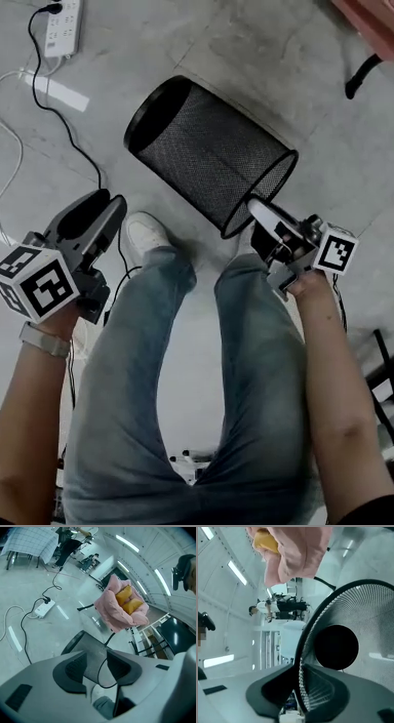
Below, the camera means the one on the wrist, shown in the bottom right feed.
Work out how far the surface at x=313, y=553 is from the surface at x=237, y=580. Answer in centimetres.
approx 407.7 cm
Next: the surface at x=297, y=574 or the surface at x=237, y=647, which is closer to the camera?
The surface at x=297, y=574 is in front.
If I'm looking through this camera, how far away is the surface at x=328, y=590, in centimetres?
The camera is 78.3 cm from the surface at x=328, y=590.
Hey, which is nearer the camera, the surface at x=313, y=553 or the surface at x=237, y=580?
It's the surface at x=313, y=553.
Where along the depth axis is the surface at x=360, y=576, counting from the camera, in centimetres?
The depth is 31.4 cm.
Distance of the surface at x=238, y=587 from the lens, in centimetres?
302.6 cm from the camera.
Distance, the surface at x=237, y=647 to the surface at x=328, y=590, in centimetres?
approx 389.6 cm
